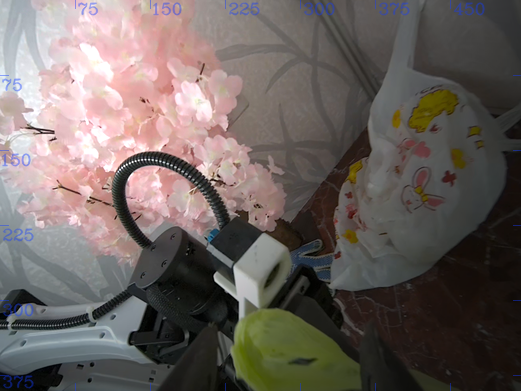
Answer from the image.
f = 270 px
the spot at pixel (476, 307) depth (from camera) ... 0.36 m
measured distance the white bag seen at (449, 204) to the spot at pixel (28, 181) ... 0.63 m
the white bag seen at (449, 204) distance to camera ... 0.34 m
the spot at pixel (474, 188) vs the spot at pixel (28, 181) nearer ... the spot at pixel (474, 188)
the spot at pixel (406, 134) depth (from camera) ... 0.45 m
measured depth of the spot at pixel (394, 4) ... 0.51 m
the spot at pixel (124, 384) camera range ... 0.43 m
